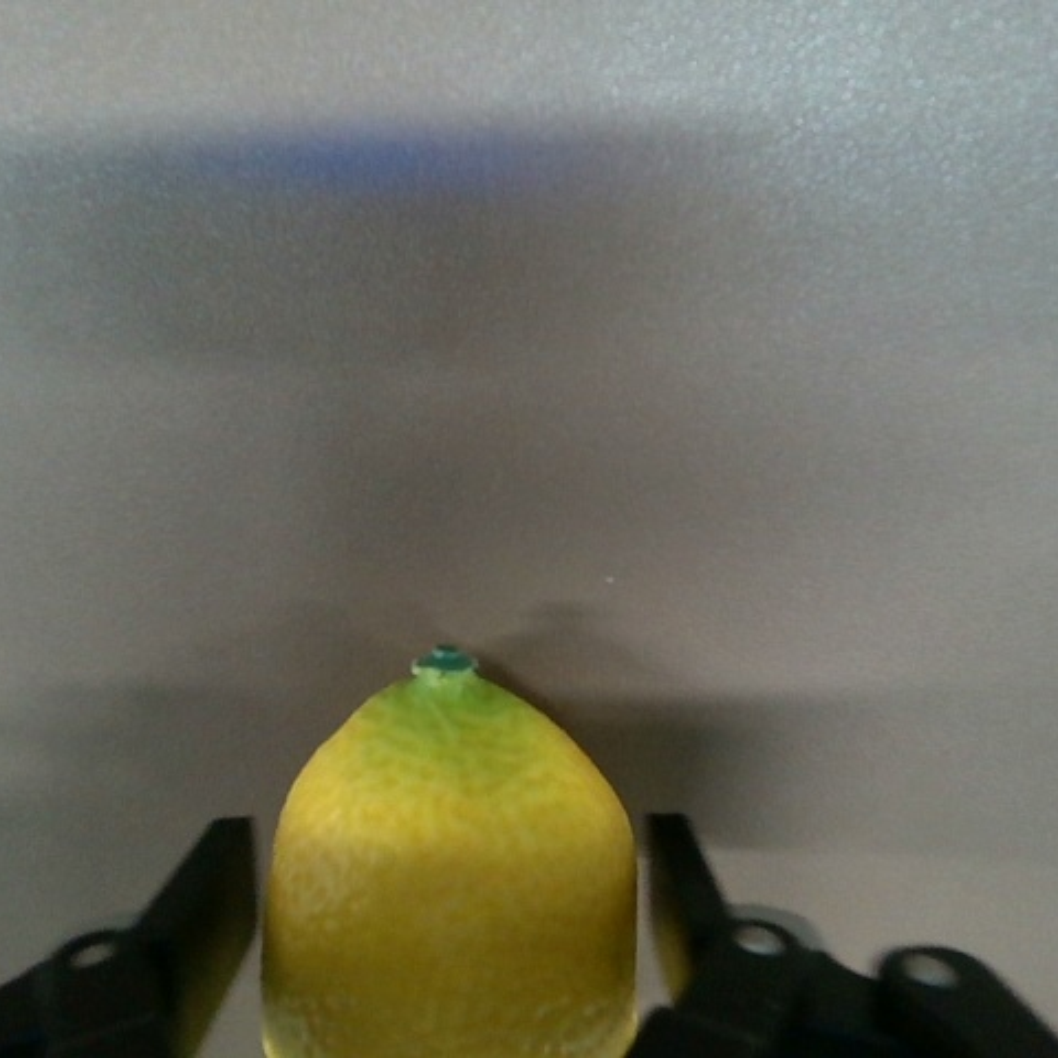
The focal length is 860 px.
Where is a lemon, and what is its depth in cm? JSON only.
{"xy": [450, 904], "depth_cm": 11.3}
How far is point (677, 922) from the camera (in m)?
0.12
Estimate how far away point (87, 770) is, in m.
0.17
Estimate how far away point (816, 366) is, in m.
0.13
